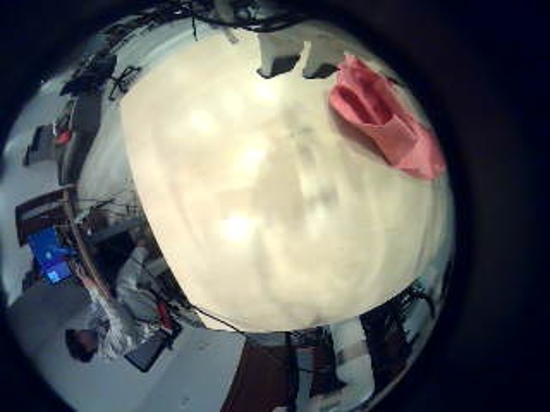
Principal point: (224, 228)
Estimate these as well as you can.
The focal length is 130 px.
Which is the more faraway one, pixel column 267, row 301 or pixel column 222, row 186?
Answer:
pixel column 267, row 301
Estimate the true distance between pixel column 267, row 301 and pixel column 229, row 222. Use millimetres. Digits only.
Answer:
191
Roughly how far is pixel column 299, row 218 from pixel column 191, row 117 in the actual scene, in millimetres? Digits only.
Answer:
247
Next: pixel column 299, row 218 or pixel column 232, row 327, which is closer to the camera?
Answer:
pixel column 299, row 218
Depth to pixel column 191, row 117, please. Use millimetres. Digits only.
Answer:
174
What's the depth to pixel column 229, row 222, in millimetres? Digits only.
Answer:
217
